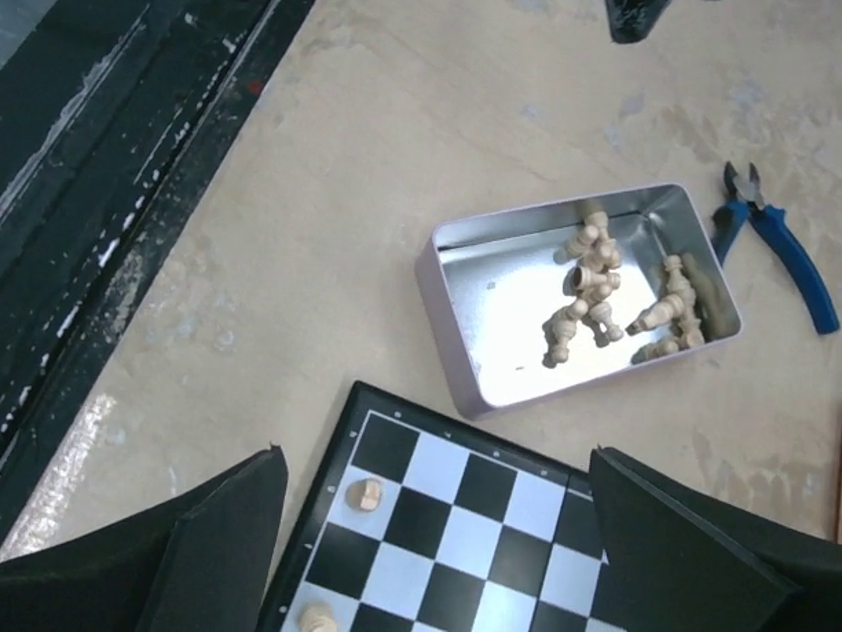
Input: If a plan requires the blue tool handle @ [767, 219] to be left of the gripper in the camera view, is that requirement met?
Output: No.
Input: If the hand sits mid-frame, which side of it, left or right, has more room to spare because of the blue tool handle?
Output: Left.
